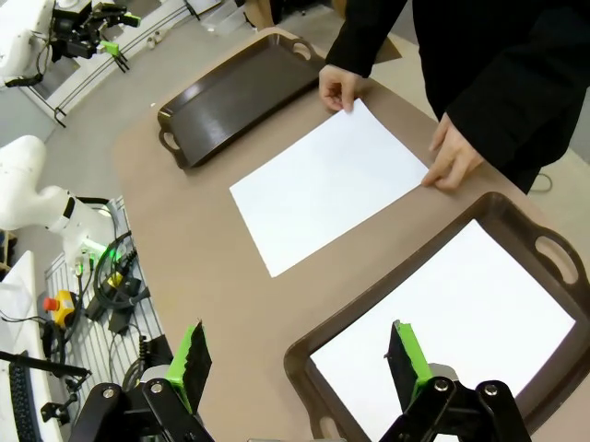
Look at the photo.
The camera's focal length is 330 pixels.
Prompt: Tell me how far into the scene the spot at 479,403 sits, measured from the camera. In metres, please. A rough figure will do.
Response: 0.08

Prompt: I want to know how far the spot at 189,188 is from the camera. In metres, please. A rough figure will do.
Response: 0.65

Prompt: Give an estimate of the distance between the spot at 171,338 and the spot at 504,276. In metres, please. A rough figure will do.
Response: 0.52

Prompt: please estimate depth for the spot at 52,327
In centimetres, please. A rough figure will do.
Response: 76

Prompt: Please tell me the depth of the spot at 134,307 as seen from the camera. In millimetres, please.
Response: 744

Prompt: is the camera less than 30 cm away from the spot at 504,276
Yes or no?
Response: no

